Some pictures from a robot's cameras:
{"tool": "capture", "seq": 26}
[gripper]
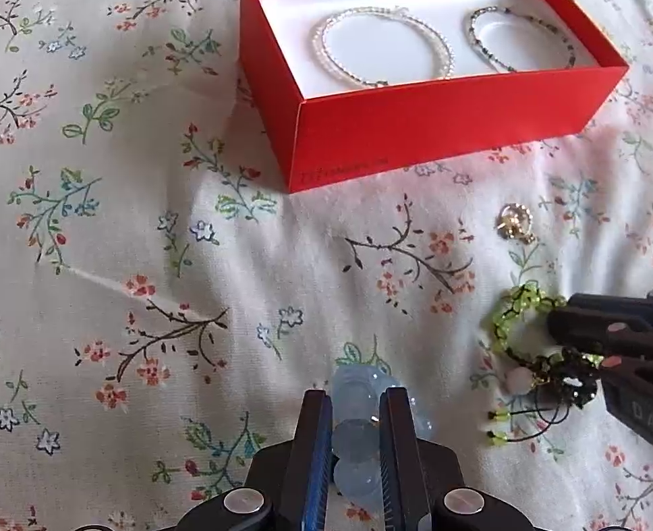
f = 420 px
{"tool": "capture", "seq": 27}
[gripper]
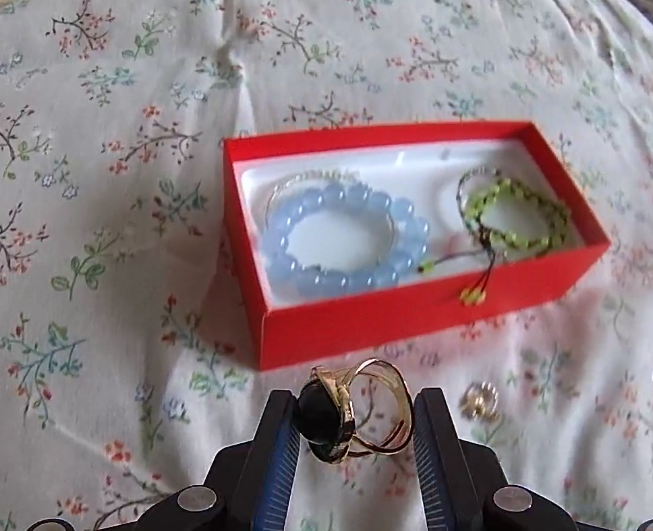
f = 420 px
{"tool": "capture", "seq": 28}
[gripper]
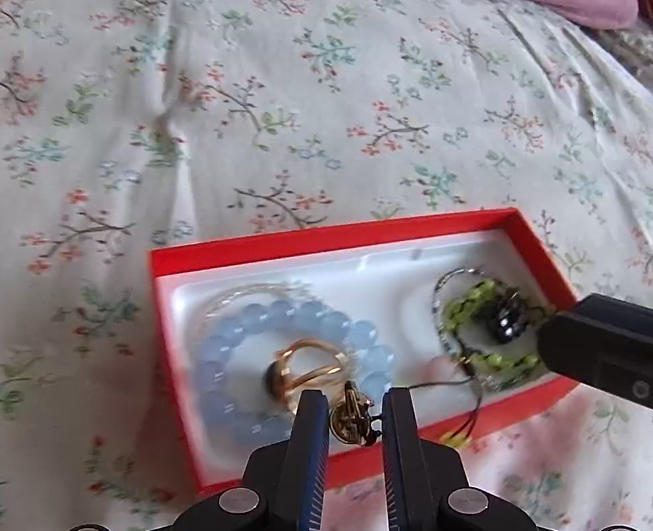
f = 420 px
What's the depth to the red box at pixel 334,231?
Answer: ~20.7 centimeters
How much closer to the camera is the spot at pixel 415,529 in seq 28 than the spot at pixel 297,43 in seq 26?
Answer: 13.2 centimeters
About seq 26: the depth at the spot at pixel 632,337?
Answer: ~15.1 centimeters
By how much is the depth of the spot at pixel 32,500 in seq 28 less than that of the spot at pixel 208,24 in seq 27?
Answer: 18.1 centimeters
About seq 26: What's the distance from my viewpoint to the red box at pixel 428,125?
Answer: ~20.1 centimeters
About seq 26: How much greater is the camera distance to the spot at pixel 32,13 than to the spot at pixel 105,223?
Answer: ~4.8 centimeters
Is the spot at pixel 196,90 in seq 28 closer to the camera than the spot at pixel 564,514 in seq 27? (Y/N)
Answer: N
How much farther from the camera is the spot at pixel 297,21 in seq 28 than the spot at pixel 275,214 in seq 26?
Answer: 13.5 centimeters
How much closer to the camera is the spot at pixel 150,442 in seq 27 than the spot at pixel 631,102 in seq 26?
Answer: 8.2 centimeters
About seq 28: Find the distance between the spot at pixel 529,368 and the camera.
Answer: ~20.1 centimeters
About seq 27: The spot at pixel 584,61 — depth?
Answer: ~38.5 centimeters
